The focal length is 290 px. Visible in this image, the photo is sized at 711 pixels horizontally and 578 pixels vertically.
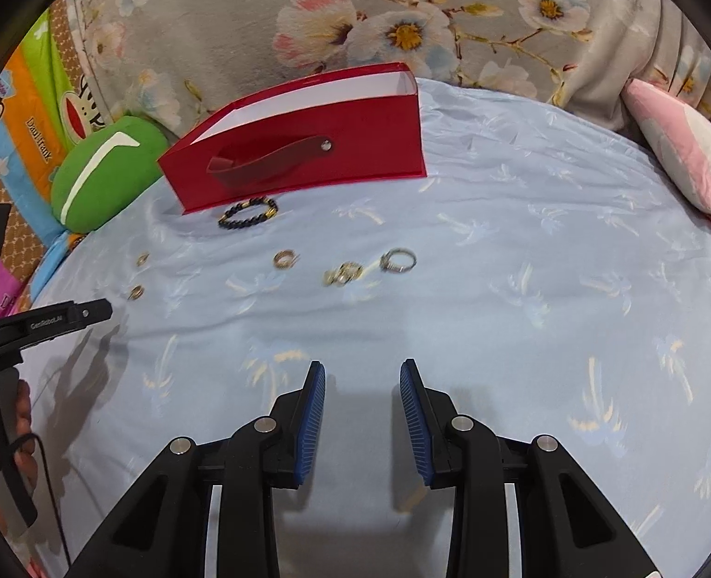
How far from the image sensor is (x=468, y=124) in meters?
0.38

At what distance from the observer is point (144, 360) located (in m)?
0.17

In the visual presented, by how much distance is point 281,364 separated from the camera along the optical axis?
152 millimetres

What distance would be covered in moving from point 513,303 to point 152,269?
1.090 feet

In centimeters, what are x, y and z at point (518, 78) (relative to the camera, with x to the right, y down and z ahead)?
(32.8, -43.6, 40.0)

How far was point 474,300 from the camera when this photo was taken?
0.527 ft

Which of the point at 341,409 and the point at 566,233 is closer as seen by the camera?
the point at 341,409

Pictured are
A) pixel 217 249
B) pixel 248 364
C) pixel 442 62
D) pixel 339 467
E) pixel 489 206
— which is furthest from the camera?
pixel 442 62

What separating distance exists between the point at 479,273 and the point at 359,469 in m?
0.14

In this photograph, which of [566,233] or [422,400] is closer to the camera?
[422,400]

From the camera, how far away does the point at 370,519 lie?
9.0cm

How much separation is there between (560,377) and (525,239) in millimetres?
116

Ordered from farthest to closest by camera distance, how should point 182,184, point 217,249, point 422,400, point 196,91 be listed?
1. point 196,91
2. point 182,184
3. point 217,249
4. point 422,400

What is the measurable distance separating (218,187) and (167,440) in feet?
0.96

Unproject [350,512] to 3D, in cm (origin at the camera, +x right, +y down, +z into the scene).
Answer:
(-0.3, 9.3, 9.4)

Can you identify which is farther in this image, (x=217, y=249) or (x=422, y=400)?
(x=217, y=249)

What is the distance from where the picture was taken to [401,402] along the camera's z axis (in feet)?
0.42

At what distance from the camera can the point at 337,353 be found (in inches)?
5.96

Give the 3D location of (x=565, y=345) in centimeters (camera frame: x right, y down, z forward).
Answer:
(11.7, 3.1, 12.7)

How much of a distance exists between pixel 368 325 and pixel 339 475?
84mm

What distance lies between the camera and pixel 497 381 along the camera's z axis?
12.4 cm

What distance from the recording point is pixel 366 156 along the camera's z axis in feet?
0.90

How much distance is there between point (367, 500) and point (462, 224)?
0.20 m
